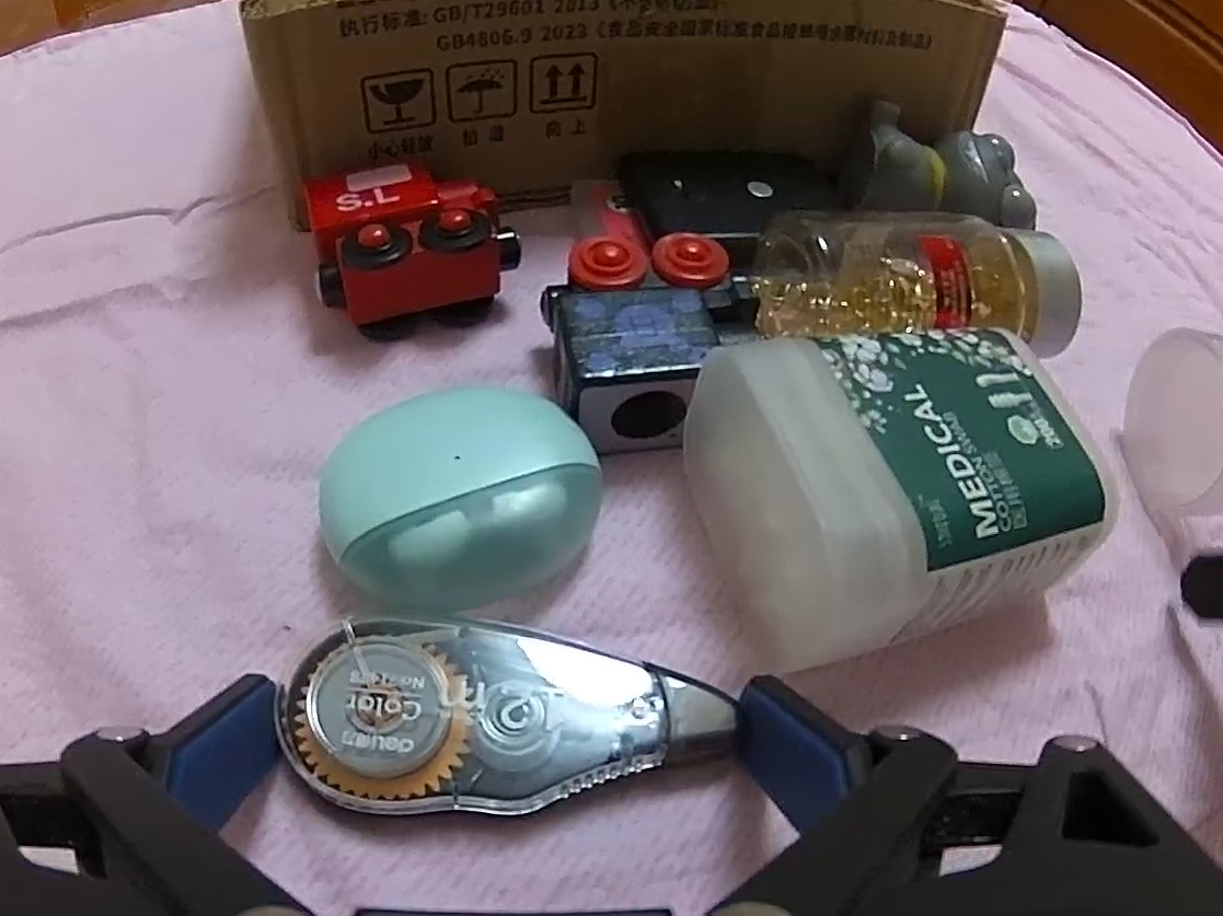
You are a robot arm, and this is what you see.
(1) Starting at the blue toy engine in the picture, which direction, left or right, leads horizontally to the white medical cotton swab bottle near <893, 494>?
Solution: Right.
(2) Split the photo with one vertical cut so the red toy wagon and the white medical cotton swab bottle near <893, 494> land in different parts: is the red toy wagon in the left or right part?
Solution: Left.
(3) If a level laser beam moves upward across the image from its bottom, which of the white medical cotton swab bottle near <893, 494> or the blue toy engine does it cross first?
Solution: The white medical cotton swab bottle.
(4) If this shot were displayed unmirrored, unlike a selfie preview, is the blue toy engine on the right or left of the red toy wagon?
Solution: Right.
